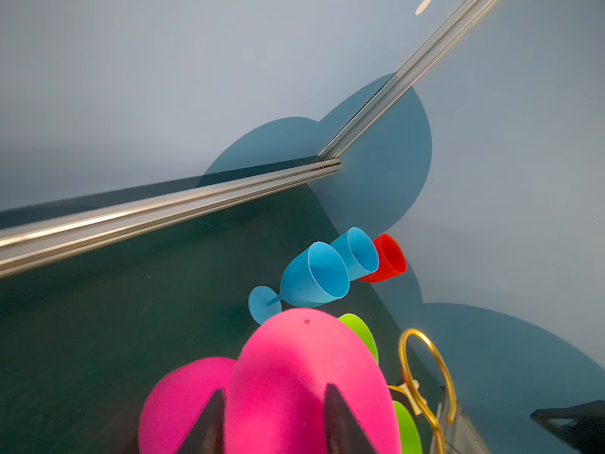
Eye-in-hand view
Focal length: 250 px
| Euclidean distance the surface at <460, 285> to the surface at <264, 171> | 0.562 m |
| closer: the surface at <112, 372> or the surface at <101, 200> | The surface at <112, 372> |
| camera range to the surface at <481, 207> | 0.631 m |
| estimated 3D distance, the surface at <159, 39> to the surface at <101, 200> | 0.208 m |
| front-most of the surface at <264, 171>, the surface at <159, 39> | The surface at <159, 39> |
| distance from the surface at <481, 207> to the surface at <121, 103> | 0.694 m |
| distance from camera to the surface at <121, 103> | 0.225 m |
